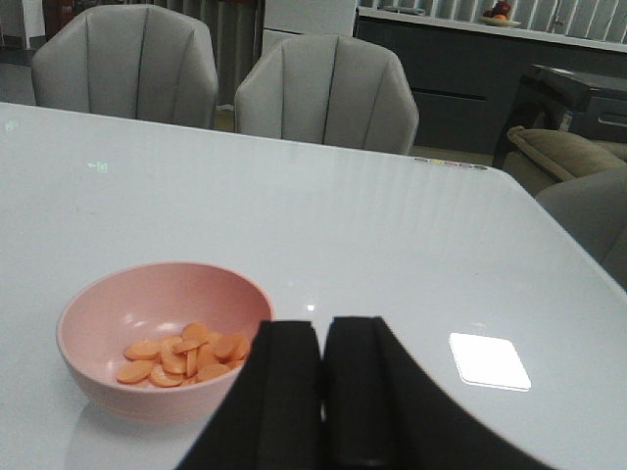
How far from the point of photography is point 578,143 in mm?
1449

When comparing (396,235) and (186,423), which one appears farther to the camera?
(396,235)

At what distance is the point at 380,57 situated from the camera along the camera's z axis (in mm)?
1301

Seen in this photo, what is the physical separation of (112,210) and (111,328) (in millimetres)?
256

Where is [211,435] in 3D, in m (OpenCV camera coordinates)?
(-0.015, 0.033, 0.075)

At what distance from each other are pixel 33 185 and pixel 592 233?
765 mm

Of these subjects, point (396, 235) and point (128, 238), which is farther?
point (396, 235)

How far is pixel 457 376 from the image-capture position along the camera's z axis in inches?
15.22

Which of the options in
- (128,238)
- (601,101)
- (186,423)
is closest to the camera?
(186,423)

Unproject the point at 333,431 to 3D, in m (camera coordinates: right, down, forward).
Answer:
(0.004, 0.036, 0.083)

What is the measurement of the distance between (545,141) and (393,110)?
594mm

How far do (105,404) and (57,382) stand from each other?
0.078 meters

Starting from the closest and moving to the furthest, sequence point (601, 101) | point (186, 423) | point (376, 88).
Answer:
point (186, 423) < point (376, 88) < point (601, 101)

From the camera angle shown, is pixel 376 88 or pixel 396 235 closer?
pixel 396 235

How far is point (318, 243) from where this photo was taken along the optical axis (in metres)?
0.559

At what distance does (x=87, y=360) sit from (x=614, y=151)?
5.416 feet

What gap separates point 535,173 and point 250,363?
1.587m

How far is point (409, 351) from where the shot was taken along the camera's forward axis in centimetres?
40.4

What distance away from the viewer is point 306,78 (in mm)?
1317

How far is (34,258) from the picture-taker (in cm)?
45.8

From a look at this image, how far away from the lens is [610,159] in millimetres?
1346

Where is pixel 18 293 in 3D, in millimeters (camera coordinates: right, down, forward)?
(-247, 59, 410)

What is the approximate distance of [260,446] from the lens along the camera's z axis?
76mm
